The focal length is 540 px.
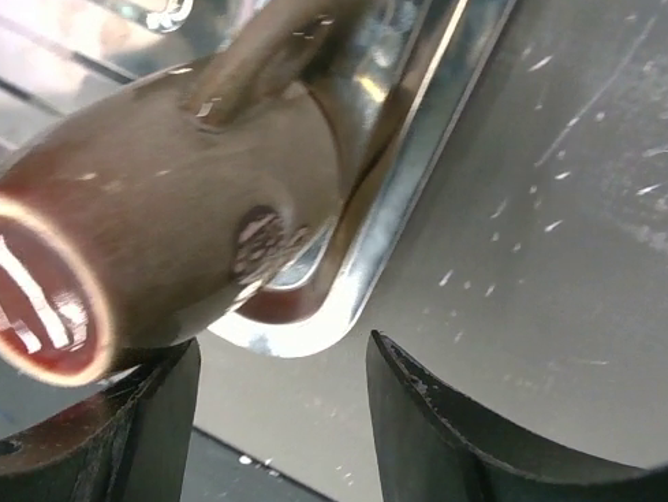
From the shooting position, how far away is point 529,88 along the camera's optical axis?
0.134 m

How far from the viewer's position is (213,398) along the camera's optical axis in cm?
21.8

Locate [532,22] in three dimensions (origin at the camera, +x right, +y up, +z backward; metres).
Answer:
(0.046, 0.053, -0.129)

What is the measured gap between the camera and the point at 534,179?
0.142 meters

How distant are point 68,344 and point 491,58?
0.115 metres

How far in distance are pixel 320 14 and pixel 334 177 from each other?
0.039 metres

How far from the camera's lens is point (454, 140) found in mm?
145

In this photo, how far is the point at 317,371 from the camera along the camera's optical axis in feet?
0.632

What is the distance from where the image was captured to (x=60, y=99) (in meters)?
0.184

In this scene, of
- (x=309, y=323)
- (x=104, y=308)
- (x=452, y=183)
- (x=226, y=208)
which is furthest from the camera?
(x=309, y=323)

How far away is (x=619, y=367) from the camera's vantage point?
6.04 inches

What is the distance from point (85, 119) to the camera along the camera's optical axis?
10.4 cm

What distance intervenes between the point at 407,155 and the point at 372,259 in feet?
0.104

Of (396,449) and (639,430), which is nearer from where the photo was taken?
(396,449)

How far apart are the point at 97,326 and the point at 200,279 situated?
0.022 m

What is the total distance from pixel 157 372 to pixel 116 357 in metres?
0.012

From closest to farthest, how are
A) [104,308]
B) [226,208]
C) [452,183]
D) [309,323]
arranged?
[104,308] → [226,208] → [452,183] → [309,323]

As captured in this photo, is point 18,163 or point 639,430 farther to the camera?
point 639,430

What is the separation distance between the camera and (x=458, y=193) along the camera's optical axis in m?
0.150

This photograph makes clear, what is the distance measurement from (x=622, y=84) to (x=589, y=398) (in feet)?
0.289

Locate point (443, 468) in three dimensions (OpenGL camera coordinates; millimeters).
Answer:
(16, -32, -77)

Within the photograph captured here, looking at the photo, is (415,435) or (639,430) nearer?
(415,435)

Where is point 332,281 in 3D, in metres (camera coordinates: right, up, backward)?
(-0.001, -0.009, -0.166)
